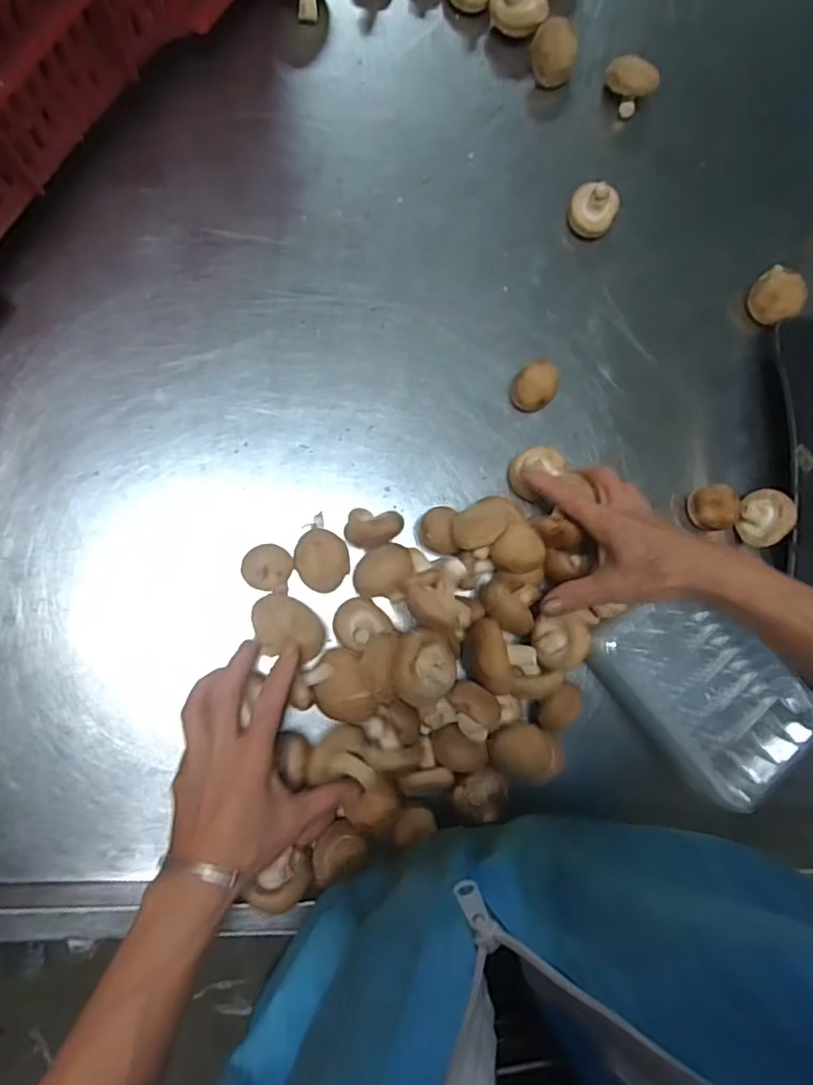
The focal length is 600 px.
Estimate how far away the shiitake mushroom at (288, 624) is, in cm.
45.5
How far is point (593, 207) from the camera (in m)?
0.52
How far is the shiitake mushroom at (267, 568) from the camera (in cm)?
48.5
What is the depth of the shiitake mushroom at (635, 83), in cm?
55.5
